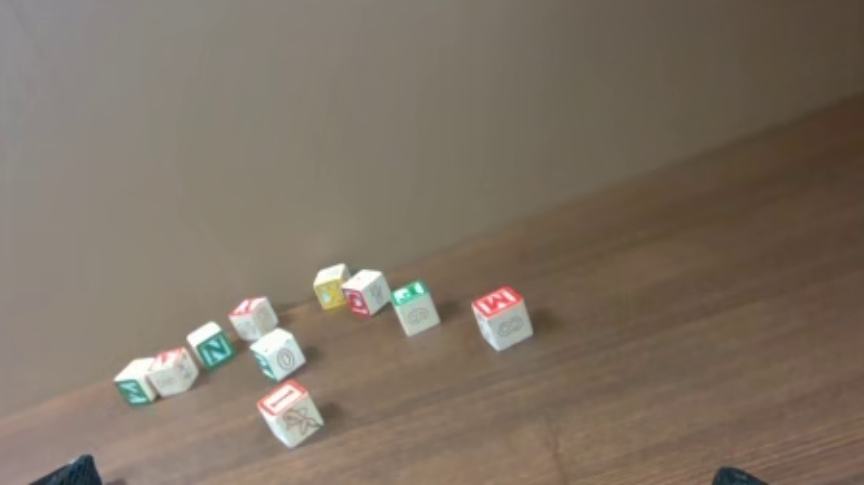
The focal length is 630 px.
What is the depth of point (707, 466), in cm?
30.3
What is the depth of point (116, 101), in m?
0.553
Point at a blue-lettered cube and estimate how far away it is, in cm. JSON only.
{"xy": [412, 297], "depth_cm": 51.0}
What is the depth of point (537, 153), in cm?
60.9
